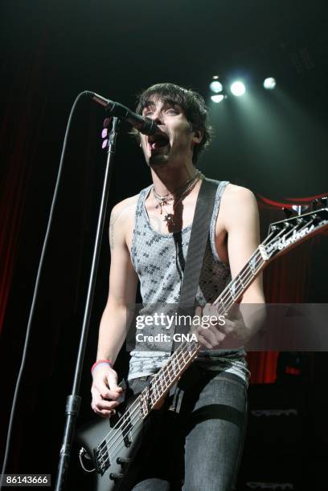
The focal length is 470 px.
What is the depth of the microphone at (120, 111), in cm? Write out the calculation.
Edges: (90, 95), (159, 130)
Real size across the line of sight ≈ 30.3 cm
Size in pixels = √((159 - 90)² + (130 - 95)²) = 77 px
Distance from the camera = focal length × real size / size in pixels = 470 × 30.3 / 77 = 184.9 cm
